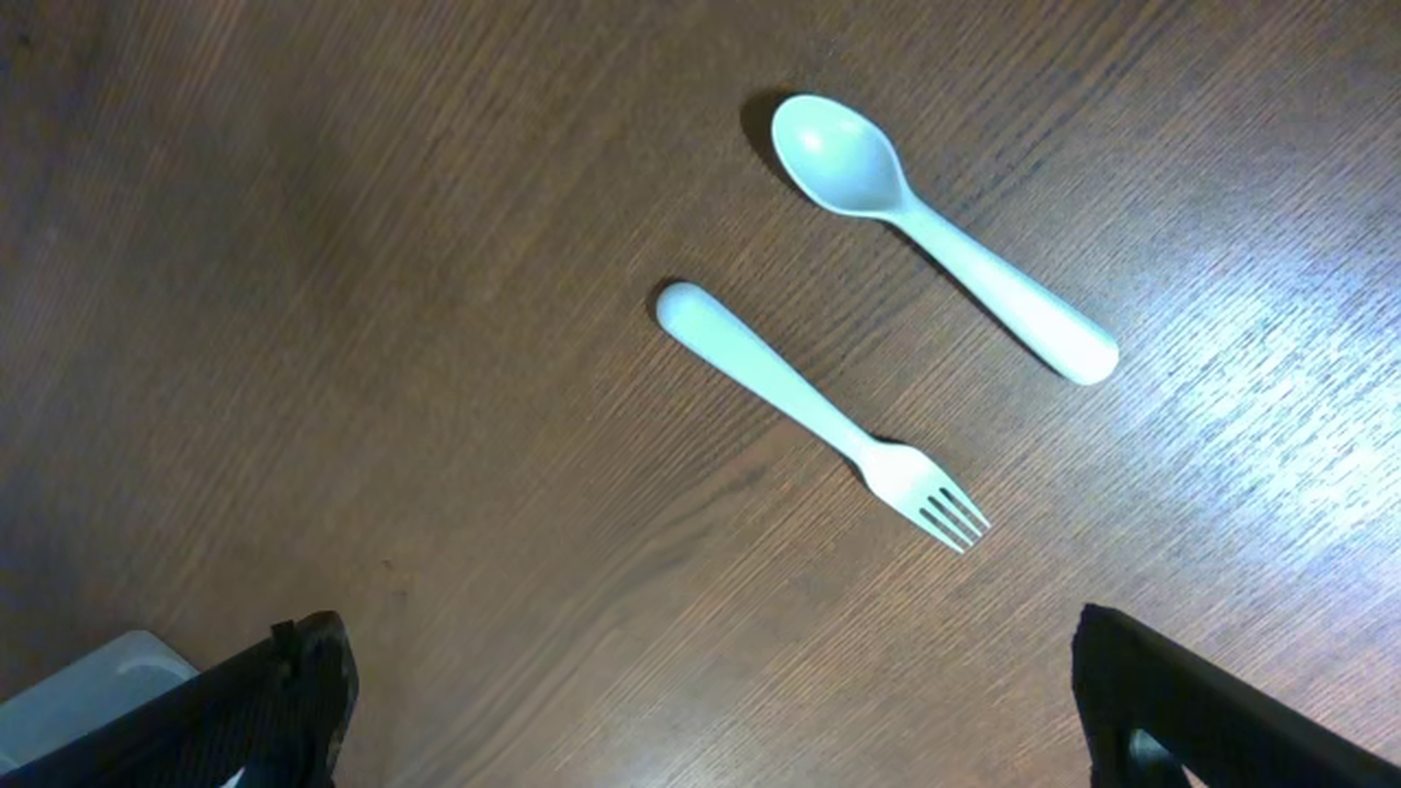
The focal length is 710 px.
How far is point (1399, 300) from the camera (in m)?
0.260
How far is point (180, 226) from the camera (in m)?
0.299
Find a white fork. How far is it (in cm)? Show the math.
Pixel: (811, 406)
Opposite edges: (664, 291), (980, 537)
Apparent span = sqrt((980 - 664)^2 + (537 - 291)^2) = 400 px
True span: about 16.8 cm
Depth = focal length * true span / apparent span = 710 * 16.8 / 400 = 29.8 cm
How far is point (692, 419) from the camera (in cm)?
29.9
